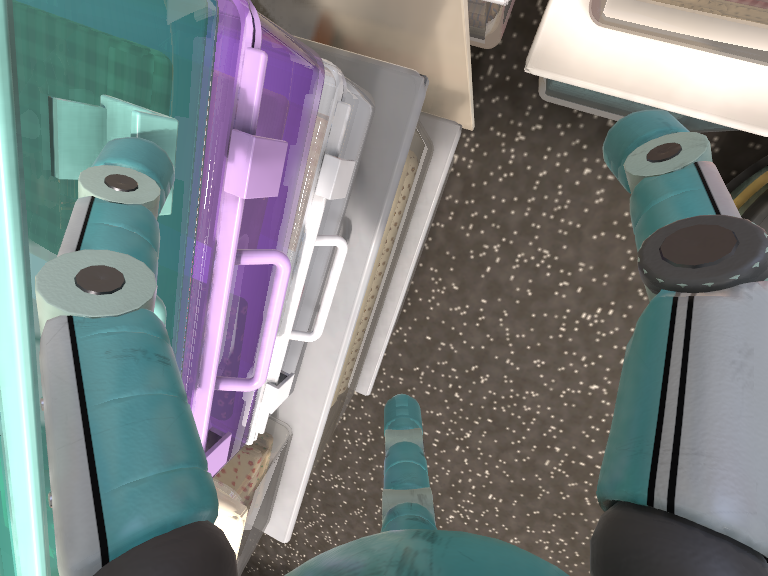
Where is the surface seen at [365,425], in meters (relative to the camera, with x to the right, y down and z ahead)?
(-0.064, 0.479, 1.285)

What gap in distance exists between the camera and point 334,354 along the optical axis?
1.465 feet

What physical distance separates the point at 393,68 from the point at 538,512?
52.64 inches

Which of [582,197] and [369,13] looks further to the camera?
[582,197]

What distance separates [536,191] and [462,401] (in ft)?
2.137

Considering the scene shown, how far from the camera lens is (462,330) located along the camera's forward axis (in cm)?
108.7

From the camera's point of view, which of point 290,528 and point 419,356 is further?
point 419,356

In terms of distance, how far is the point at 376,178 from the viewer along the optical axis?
37.3 cm

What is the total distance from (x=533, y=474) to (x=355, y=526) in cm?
72.9

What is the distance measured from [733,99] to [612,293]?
0.525 metres

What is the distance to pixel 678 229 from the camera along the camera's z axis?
6.9 cm

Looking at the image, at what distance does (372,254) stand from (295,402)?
9.07 inches

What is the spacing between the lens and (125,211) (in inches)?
3.21

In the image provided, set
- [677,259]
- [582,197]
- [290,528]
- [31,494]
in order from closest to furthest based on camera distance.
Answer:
[677,259], [31,494], [290,528], [582,197]

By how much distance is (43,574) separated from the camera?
168 mm

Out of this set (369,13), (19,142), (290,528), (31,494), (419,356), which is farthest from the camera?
(419,356)

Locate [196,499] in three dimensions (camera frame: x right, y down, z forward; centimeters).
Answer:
(-2.6, 2.9, 5.1)

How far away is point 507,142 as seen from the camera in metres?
0.918

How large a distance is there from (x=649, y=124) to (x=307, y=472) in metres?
0.545

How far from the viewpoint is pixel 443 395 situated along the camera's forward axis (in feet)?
3.820

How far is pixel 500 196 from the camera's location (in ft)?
3.140

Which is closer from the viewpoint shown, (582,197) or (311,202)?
(311,202)

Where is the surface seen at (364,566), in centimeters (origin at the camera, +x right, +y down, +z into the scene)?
(-0.1, 2.1, 2.8)
